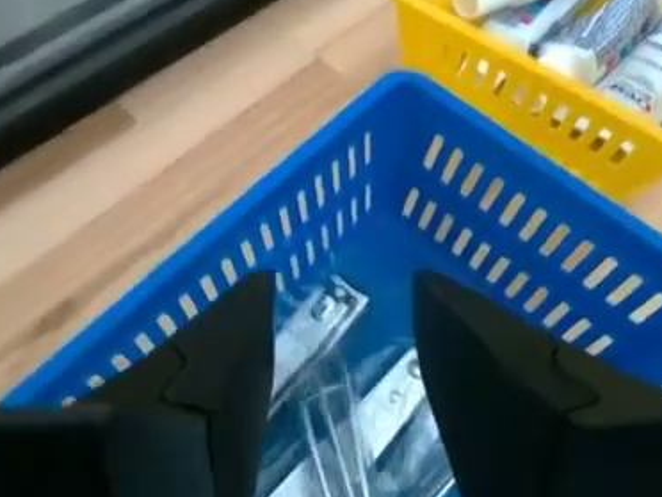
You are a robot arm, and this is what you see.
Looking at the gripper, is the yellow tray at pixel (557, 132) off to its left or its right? right
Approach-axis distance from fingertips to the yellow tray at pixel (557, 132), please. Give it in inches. 3in
